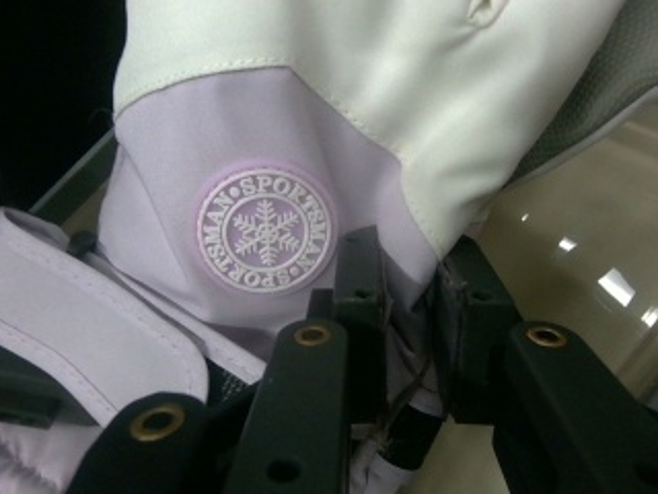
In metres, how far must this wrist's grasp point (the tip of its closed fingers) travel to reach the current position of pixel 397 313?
0.020

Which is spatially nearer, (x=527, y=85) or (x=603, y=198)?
(x=527, y=85)

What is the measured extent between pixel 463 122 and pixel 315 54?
0.029 meters

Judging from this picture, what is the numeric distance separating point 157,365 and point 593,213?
171 mm

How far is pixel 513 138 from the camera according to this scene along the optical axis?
0.257 feet

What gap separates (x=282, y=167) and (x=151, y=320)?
39 millimetres

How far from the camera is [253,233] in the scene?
86mm

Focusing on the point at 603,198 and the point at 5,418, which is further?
the point at 603,198

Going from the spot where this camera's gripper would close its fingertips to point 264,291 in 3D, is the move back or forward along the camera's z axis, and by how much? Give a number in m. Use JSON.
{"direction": "back", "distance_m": 0.021}

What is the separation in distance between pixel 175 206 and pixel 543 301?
0.468 ft

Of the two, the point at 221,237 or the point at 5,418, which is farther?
the point at 5,418

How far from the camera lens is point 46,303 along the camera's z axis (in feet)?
0.299

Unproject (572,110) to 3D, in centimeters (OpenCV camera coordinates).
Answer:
(5.0, -2.8, 8.9)

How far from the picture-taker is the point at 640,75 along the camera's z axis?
8.5 cm

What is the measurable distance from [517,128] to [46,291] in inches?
3.75

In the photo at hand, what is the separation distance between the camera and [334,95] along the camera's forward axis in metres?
0.082

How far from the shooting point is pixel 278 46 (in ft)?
0.258

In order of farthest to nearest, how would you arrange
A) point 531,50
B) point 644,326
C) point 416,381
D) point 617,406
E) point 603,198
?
point 603,198
point 644,326
point 416,381
point 531,50
point 617,406

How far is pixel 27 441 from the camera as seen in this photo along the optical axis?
0.111 m

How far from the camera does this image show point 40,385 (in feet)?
0.380

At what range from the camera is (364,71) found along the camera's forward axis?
0.081m

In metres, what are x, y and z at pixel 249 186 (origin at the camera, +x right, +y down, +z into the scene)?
(-0.014, -0.011, 0.084)

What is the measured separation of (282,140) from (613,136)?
0.171 m

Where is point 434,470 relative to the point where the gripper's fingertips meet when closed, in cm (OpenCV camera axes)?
(2.2, 7.4, 4.6)

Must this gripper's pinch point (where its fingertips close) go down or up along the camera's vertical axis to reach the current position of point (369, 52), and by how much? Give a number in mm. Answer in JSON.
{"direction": "up", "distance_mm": 42}

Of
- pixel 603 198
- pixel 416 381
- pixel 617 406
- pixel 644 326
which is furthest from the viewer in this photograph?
pixel 603 198

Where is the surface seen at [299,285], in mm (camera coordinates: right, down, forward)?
(-6, 8, 90)
